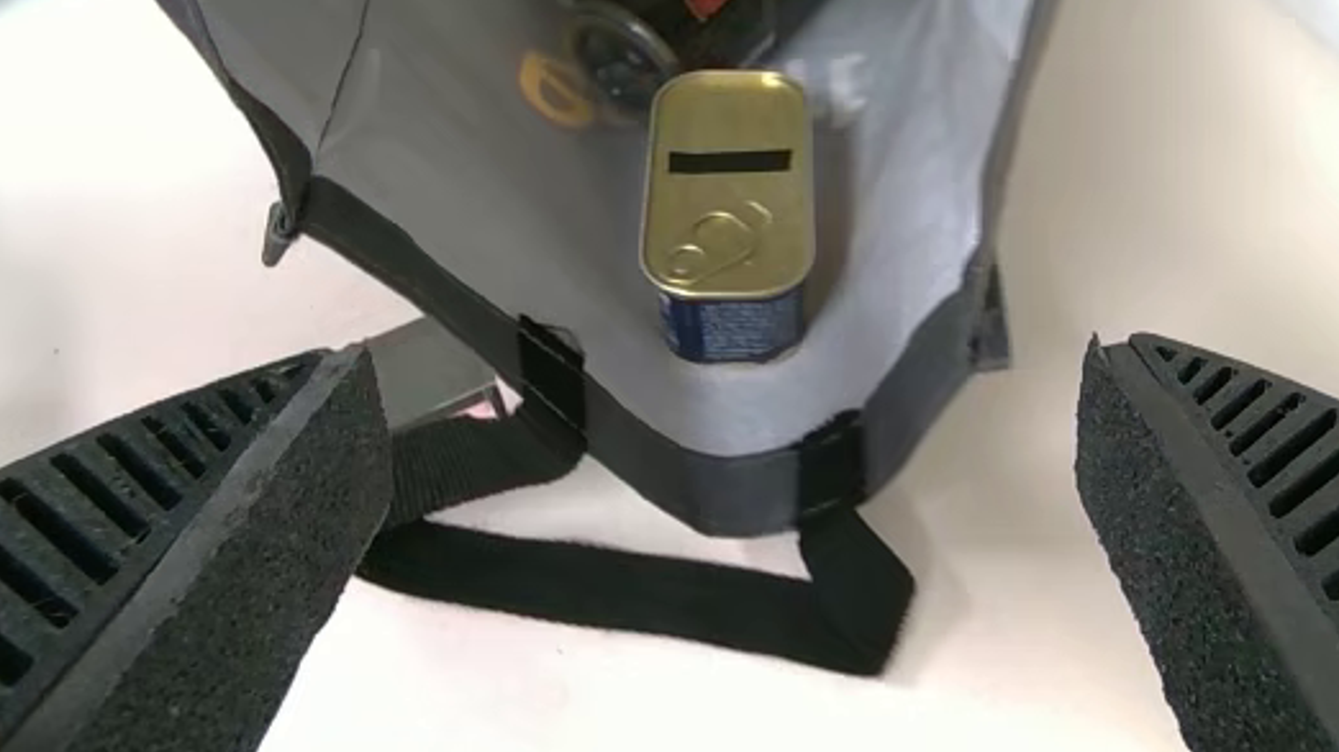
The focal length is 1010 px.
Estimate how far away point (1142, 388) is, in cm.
10.2
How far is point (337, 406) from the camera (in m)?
0.103
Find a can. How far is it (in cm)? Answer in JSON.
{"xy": [727, 255], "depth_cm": 32.7}
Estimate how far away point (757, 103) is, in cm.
36.3
